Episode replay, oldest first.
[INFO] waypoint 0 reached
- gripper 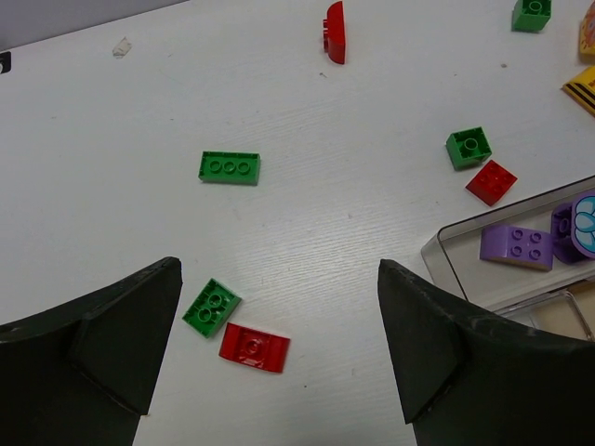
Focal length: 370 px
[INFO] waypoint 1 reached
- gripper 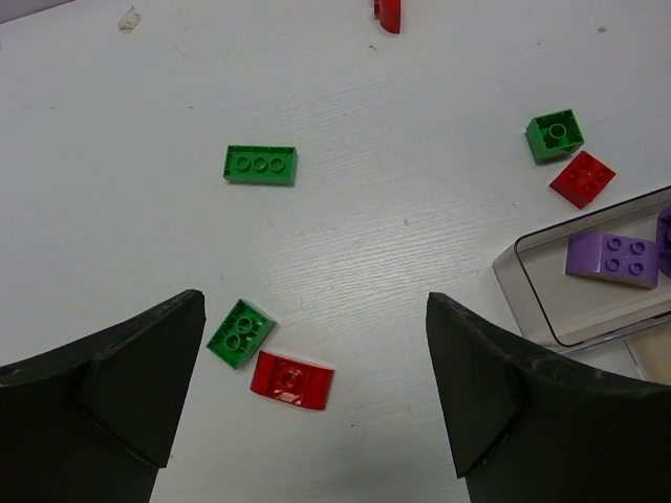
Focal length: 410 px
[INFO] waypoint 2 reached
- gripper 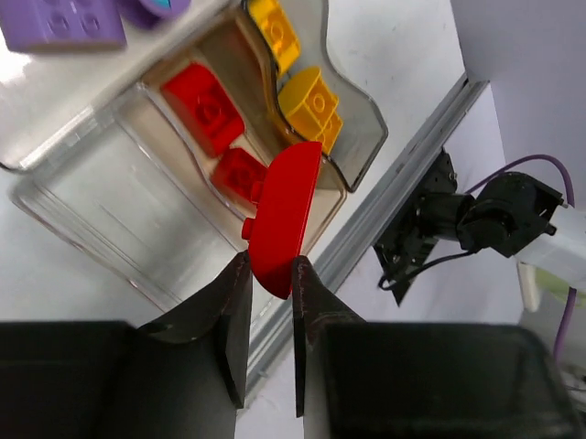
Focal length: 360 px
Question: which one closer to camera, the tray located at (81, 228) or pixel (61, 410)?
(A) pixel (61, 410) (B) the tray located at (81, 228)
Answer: A

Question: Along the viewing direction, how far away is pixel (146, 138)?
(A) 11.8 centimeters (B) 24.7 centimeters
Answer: B

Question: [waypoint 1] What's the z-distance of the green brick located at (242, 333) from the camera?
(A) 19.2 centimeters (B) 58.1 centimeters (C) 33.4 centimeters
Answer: C

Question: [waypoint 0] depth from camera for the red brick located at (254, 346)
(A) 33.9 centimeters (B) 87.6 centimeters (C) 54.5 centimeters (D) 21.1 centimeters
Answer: A

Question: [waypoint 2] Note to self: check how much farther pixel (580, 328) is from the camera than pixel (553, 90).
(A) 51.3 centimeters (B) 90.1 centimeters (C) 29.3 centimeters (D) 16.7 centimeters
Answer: C

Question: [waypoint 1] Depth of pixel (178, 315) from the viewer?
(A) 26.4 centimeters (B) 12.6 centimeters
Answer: B

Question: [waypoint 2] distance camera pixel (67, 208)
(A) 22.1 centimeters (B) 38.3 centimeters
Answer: A

